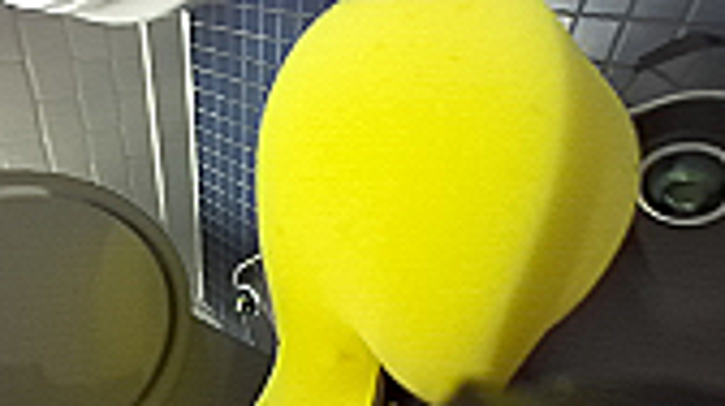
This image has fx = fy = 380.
[request] Say whether the dark blue tiled floor at pixel 230,88 is located less than 50 centimeters from the camera that shot this. Return a boolean.
[reply] False
[request] Please tell me the depth of the surface at 291,36 as seen from the camera. Measure in cm. Digits only.
[reply] 69.6
[request] What depth does the camera see the surface at 196,192 at in cm? Digits only.
[reply] 103.4
